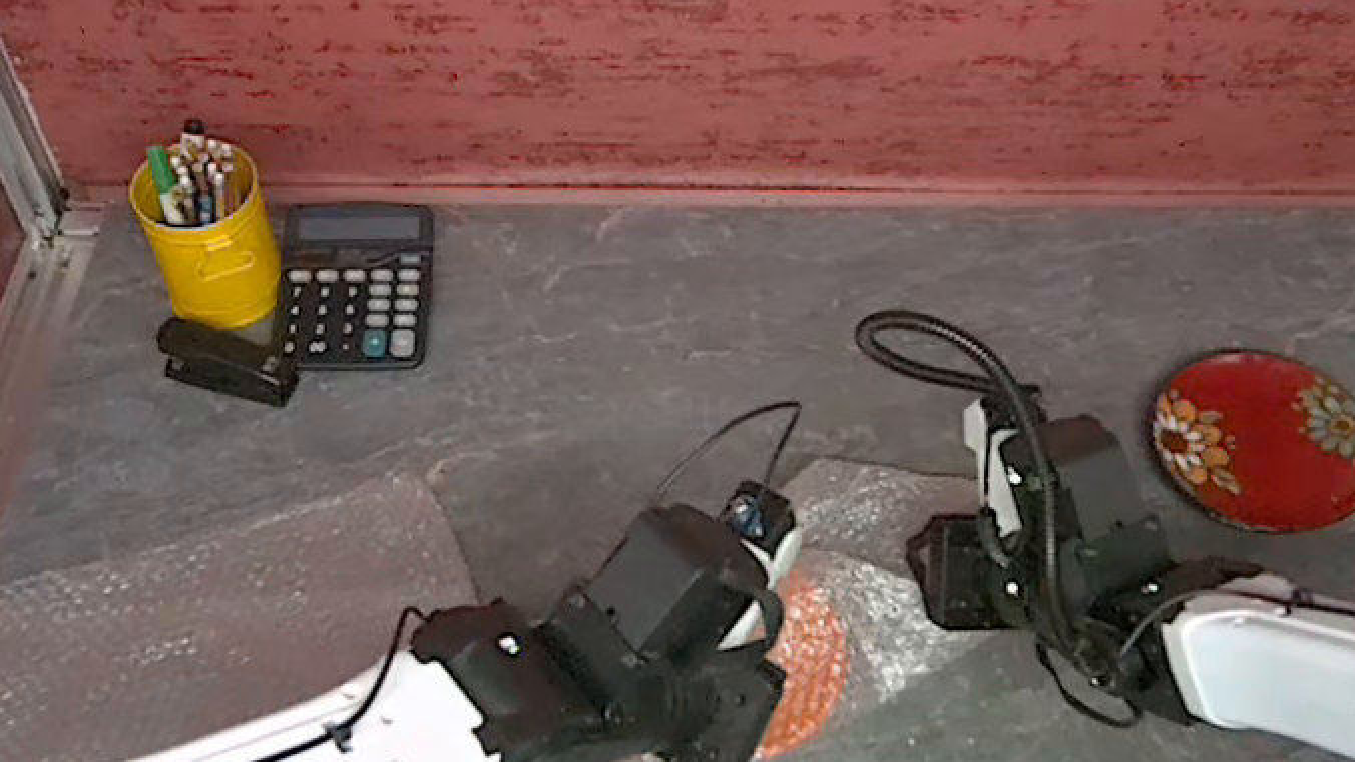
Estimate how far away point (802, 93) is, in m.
1.178
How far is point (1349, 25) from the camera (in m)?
1.124
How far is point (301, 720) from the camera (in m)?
0.533
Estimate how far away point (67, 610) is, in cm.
97.6
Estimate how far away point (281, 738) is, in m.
0.522
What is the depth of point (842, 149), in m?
1.228
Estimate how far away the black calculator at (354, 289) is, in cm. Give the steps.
True size ≈ 12.8 cm
Edge pixels: (273, 289), (435, 289)
Apparent size = 435 - 273 = 162 px
Focal length ≈ 1450 px
Distance from the camera = focal length * true size / apparent size = 1450 * 12.8 / 162 = 114.6 cm
